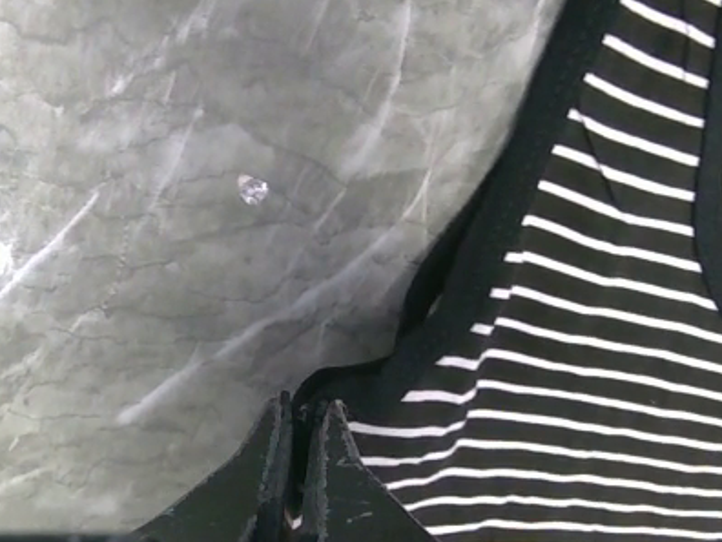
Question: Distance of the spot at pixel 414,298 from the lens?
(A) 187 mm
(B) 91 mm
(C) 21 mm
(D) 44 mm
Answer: A

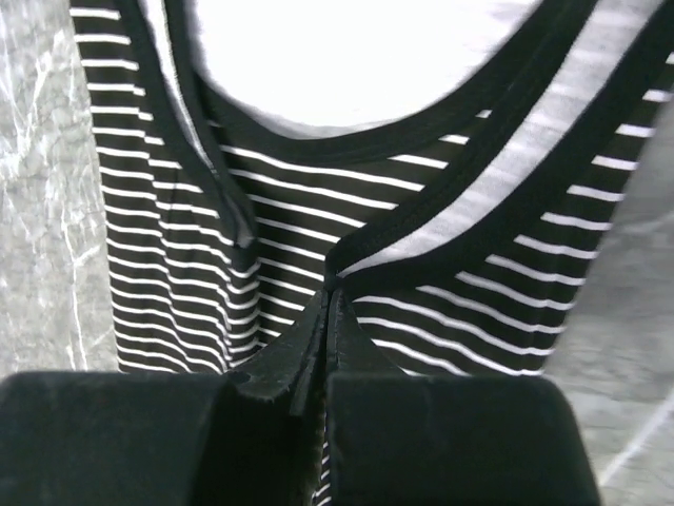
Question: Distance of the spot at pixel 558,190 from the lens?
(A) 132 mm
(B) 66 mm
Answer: A

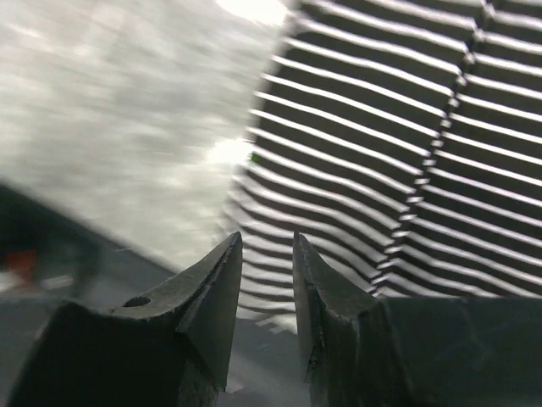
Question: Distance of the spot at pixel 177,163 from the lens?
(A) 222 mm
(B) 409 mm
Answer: A

